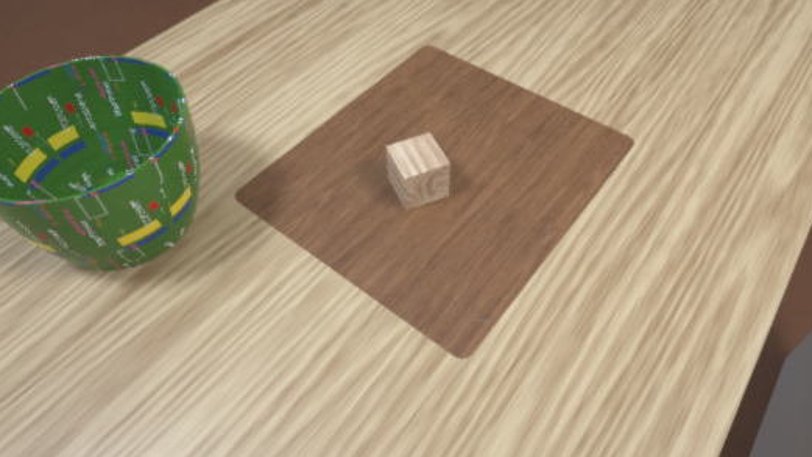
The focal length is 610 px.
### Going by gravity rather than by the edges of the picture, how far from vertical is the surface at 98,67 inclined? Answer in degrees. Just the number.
1

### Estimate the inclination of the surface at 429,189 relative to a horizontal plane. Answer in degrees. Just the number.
90

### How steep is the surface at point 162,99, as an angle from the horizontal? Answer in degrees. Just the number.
84

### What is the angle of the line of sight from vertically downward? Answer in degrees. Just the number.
37

